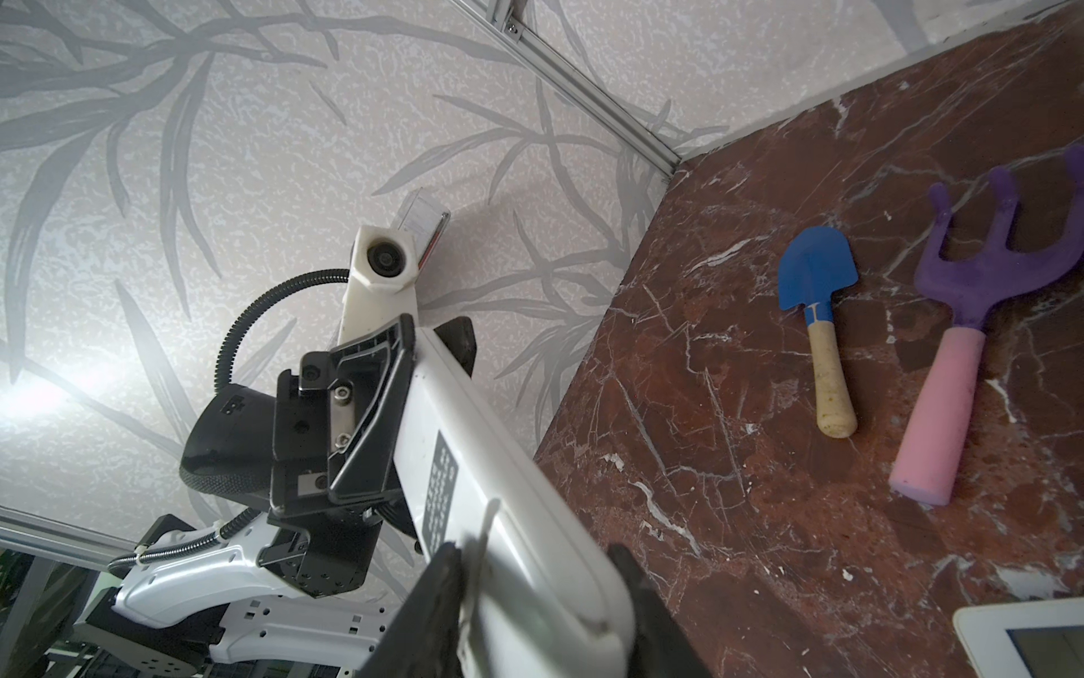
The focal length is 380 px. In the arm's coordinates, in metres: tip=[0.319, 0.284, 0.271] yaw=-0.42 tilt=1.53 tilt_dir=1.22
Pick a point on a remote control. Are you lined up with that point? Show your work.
Remote control: at (469, 447)
Where the gripper would land, going straight down: (523, 560)
Gap right in the image ≈ 0.011 m, after correcting for the viewing angle (in raw pixels, the point is left of the landing spot)
Gap up in the image ≈ 0.014 m
Image right, in the arm's axes = (cos(yaw), sin(yaw)) = (cos(-0.42), sin(-0.42)) = (0.913, -0.408)
Image up, in the arm's axes = (-sin(yaw), cos(yaw)) = (0.408, 0.913)
Move = gap right × image right + gap up × image up = 0.011 × (0.913, -0.408) + 0.014 × (0.408, 0.913) = (0.016, 0.008) m
Target = tip + move = (0.319, 0.284) + (0.016, 0.008) = (0.335, 0.292) m
Distance to move = √(0.016² + 0.008²) = 0.018 m
Lined up (within 0.02 m)? 0.018 < 0.02, so yes
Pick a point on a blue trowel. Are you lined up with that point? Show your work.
Blue trowel: at (817, 305)
Where the gripper would land, going straight down: (523, 560)
Gap right in the image ≈ 0.093 m
Gap up in the image ≈ 0.234 m
Image right, in the arm's axes = (cos(yaw), sin(yaw)) = (cos(-0.42), sin(-0.42)) = (0.913, -0.408)
Image up, in the arm's axes = (-sin(yaw), cos(yaw)) = (0.408, 0.913)
Move = gap right × image right + gap up × image up = 0.093 × (0.913, -0.408) + 0.234 × (0.408, 0.913) = (0.180, 0.176) m
Target = tip + move = (0.319, 0.284) + (0.180, 0.176) = (0.499, 0.460) m
Distance to move = √(0.180² + 0.176²) = 0.252 m
Lined up (within 0.02 m)? 0.252 ≥ 0.02, so no
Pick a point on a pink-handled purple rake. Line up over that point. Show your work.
Pink-handled purple rake: at (961, 376)
Where the gripper would land, going straight down: (523, 560)
Gap right in the image ≈ 0.107 m
Gap up in the image ≈ 0.128 m
Image right, in the arm's axes = (cos(yaw), sin(yaw)) = (cos(-0.42), sin(-0.42)) = (0.913, -0.408)
Image up, in the arm's axes = (-sin(yaw), cos(yaw)) = (0.408, 0.913)
Move = gap right × image right + gap up × image up = 0.107 × (0.913, -0.408) + 0.128 × (0.408, 0.913) = (0.150, 0.073) m
Target = tip + move = (0.319, 0.284) + (0.150, 0.073) = (0.469, 0.357) m
Distance to move = √(0.150² + 0.073²) = 0.167 m
Lined up to begin with (within 0.02 m)? 0.167 ≥ 0.02, so no
